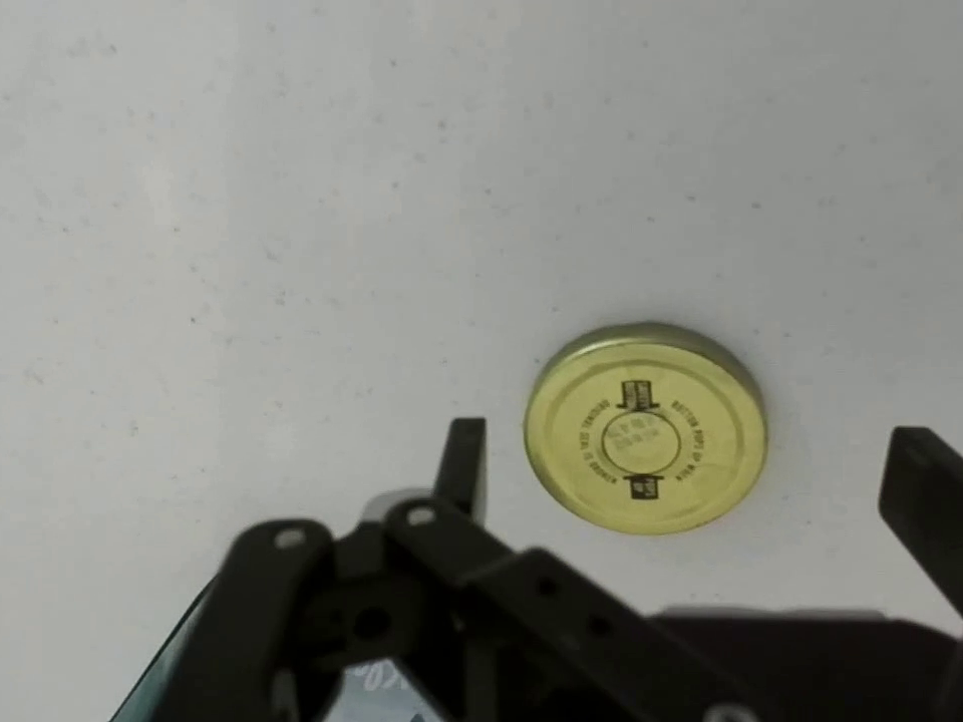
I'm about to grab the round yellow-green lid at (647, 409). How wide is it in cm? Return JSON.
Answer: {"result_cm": 6.5}
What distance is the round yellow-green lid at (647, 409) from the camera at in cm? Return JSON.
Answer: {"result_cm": 19.7}
